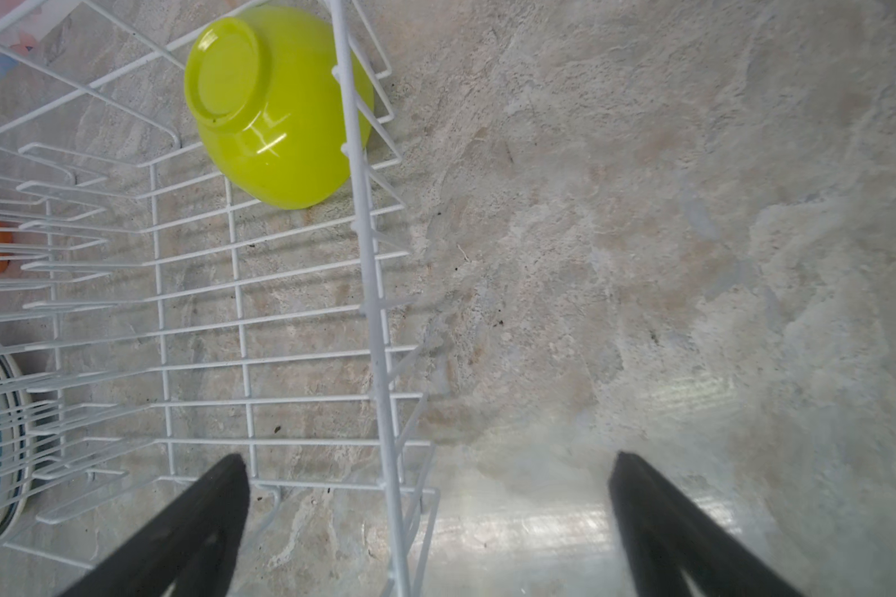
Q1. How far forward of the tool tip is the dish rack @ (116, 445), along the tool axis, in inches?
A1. 7.1 in.

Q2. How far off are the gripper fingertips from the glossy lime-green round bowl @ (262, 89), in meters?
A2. 0.180 m.

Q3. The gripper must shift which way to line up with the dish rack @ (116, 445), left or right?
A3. Left.

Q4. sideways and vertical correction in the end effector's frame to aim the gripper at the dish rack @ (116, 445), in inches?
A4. Left by 11.2 in, down by 8.3 in.

